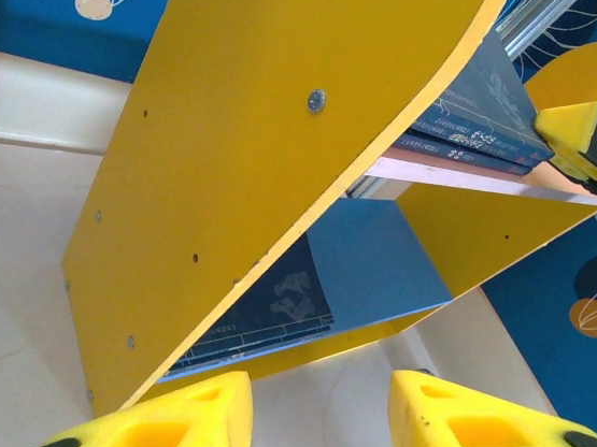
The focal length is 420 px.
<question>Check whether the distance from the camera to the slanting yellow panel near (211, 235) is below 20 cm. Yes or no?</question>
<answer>No</answer>
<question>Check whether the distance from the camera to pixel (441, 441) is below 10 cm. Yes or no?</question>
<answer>Yes</answer>
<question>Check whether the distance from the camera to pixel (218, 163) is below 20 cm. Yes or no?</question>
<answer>No</answer>
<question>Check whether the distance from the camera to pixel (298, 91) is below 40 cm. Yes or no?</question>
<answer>Yes</answer>
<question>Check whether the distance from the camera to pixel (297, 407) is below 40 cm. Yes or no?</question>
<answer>No</answer>
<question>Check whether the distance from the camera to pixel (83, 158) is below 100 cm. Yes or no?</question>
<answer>Yes</answer>
